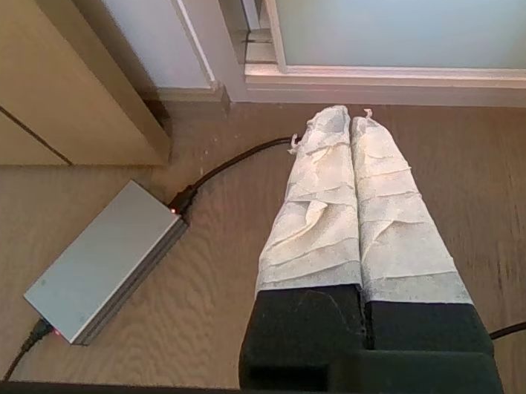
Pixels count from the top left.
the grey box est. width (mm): 111
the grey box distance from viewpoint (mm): 655
